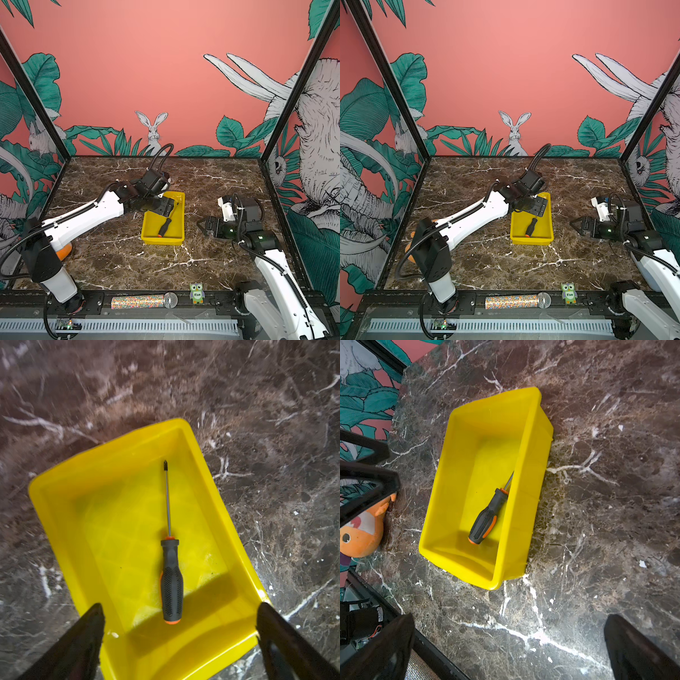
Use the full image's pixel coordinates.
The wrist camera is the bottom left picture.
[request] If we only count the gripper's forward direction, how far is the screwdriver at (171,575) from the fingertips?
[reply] about 11.2 centimeters
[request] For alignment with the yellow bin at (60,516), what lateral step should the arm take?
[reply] 13.0 centimeters left
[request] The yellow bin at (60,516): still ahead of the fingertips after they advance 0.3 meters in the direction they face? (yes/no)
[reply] no
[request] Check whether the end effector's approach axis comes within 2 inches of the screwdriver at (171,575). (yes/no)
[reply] no
